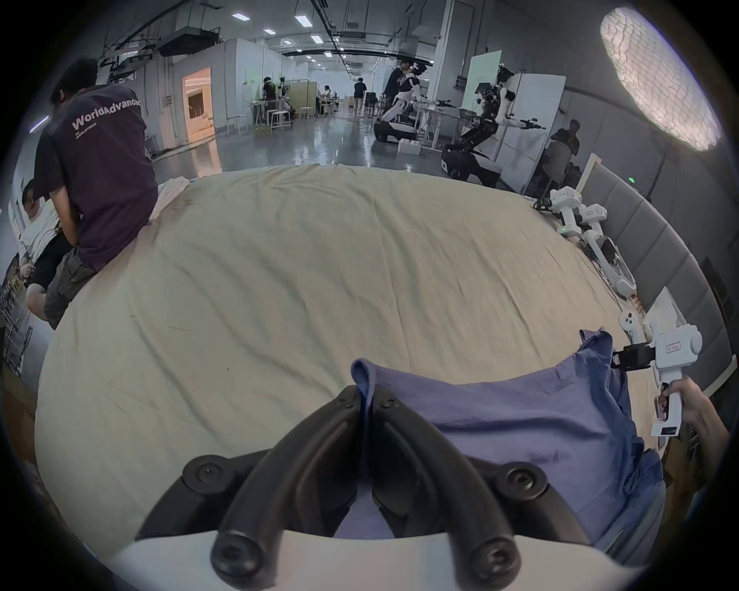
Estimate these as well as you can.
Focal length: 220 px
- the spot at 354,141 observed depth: 3007 millimeters
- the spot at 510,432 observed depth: 175 millimeters
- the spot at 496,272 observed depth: 365 millimeters
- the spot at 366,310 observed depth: 277 millimeters
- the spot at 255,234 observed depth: 359 millimeters
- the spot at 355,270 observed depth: 321 millimeters
